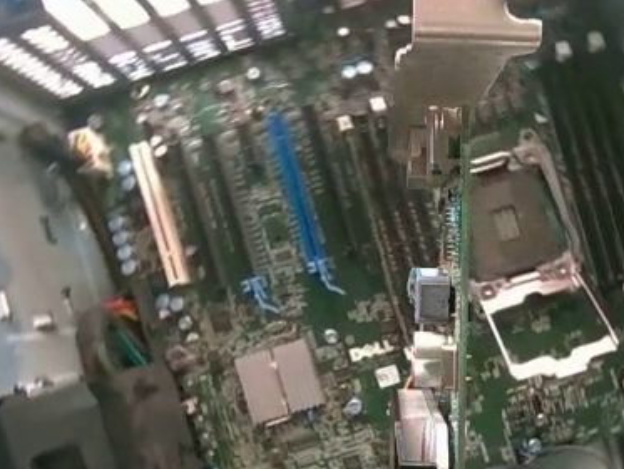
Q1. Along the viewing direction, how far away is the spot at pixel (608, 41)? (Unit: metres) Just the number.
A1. 0.388

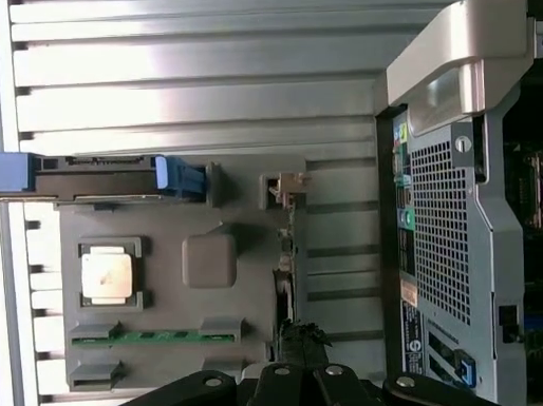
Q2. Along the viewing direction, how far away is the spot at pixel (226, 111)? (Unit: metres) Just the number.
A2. 0.377

